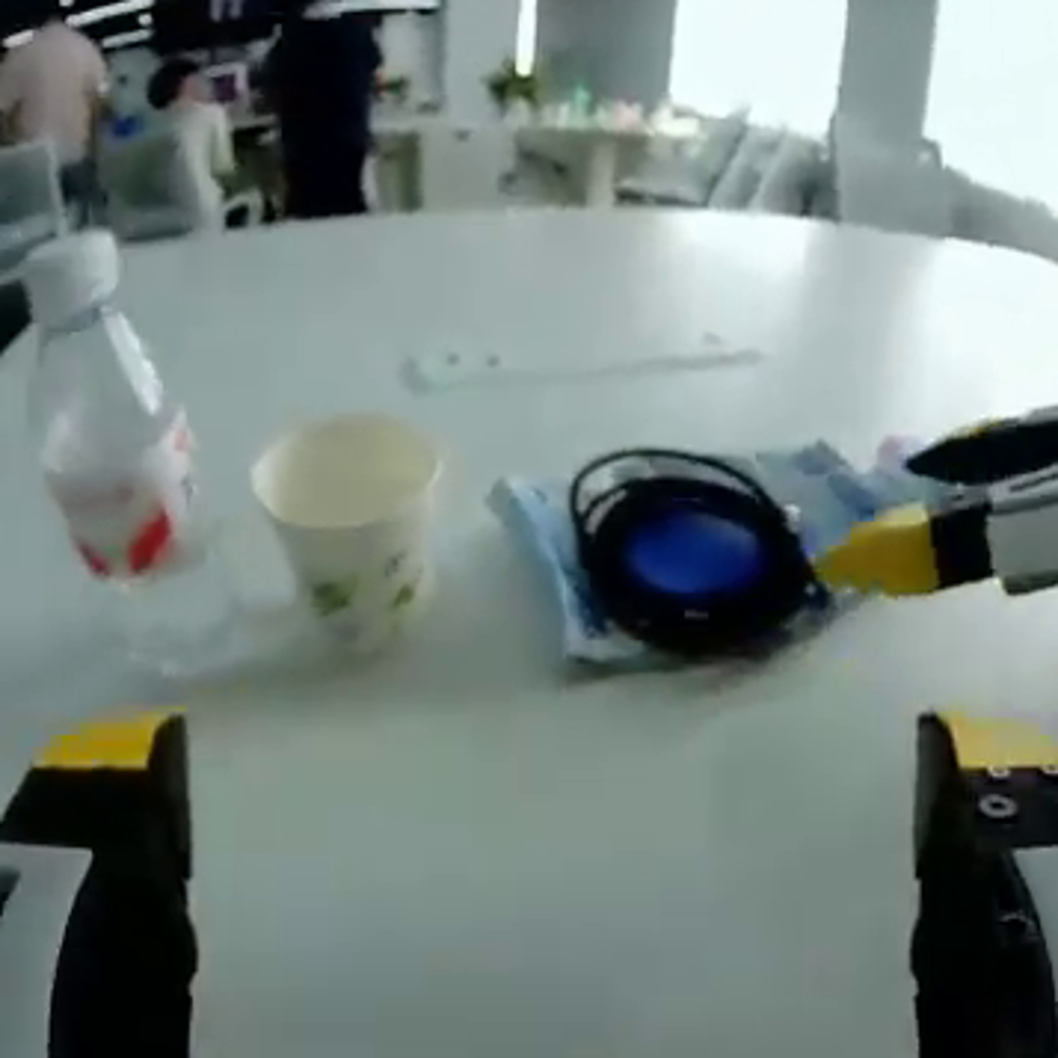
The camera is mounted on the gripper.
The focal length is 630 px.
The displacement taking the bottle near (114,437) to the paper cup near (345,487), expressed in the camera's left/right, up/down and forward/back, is 5.4 cm to the right, 1.8 cm down and 7.8 cm forward.
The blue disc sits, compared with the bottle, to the right in the photo.
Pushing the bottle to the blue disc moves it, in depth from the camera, farther
